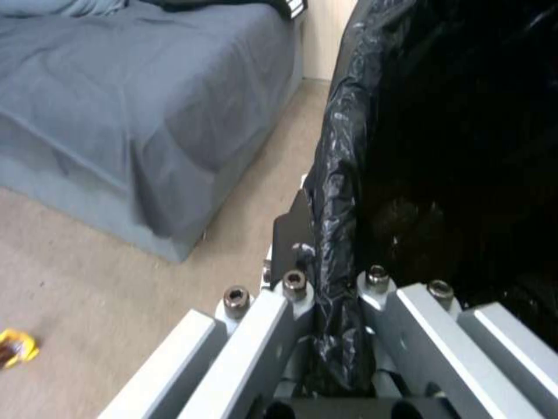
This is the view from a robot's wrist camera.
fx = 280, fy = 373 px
Depth to the spot at pixel (208, 166), please. I need it in mm. Format: JSON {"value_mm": 579}
Determine whether the yellow snack wrapper at (17, 348) is located at a distance greater than 1000 millimetres from the camera. Format: JSON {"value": false}
Compute the norm of the vector from the spot at pixel (85, 150) to the yellow snack wrapper at (17, 348). I need it in mm. Format: JSON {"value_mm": 328}
how far apart the spot at pixel (158, 298) and the spot at pixel (208, 166)
I need it in mm. Format: JSON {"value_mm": 230}
Of the two, the spot at pixel (85, 150) and the spot at pixel (158, 298), which is closest to the camera? Format: JSON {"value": "spot at pixel (85, 150)"}
The spot at pixel (79, 179) is how far from the camera (mm)? Format: JSON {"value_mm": 620}
Depth reading at the spot at pixel (162, 127) (mm)? Format: JSON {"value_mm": 472}
